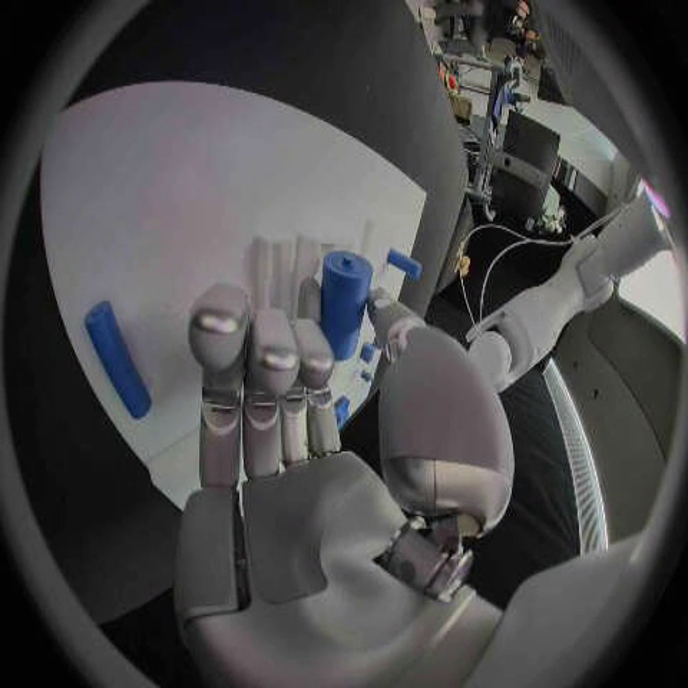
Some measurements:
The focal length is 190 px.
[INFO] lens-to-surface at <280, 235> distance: 0.112 meters
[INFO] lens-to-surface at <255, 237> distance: 0.100 meters
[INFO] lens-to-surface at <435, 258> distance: 0.453 meters
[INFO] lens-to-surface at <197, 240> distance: 0.075 meters
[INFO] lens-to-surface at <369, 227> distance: 0.176 meters
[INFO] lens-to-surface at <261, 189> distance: 0.089 meters
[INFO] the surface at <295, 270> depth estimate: 0.134 meters
